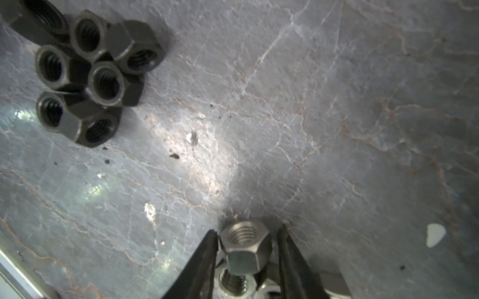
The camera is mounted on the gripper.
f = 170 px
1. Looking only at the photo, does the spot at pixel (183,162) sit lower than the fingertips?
no
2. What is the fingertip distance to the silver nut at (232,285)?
0.9 inches
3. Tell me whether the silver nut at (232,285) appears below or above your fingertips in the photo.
below
